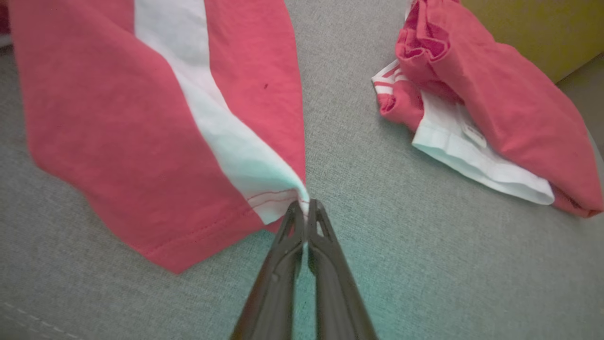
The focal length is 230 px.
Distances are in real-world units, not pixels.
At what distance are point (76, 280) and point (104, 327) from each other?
0.02m

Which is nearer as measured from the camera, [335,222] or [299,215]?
[299,215]

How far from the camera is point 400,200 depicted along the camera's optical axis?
14.4 cm

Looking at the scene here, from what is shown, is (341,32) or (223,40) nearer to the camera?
(223,40)

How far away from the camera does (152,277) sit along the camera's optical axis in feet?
0.35

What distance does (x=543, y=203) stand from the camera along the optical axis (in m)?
0.17

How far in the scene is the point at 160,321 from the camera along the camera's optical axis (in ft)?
0.34

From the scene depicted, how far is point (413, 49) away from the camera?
15.1 centimetres

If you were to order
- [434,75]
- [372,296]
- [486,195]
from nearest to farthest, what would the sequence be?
[372,296]
[434,75]
[486,195]

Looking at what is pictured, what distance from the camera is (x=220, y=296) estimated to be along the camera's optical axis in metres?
0.11

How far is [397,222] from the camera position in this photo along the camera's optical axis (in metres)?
0.14

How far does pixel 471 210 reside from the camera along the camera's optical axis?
6.22 inches

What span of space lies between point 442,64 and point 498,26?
43.4 cm

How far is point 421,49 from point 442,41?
0.01 metres

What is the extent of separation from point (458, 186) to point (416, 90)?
73 mm

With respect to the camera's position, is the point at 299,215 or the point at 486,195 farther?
the point at 486,195

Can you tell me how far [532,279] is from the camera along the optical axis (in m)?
0.16

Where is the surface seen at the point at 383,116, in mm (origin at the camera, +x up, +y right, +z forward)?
(47, 53, 151)

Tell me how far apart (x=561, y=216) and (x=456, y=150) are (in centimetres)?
13.2

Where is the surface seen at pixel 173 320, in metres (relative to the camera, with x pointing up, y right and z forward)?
(-0.060, -0.059, 0.104)

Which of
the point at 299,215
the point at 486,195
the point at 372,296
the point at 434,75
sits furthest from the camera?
the point at 486,195

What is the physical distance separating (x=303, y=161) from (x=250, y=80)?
5.6 centimetres

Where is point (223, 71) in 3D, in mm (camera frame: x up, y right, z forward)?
(64, -43, 126)
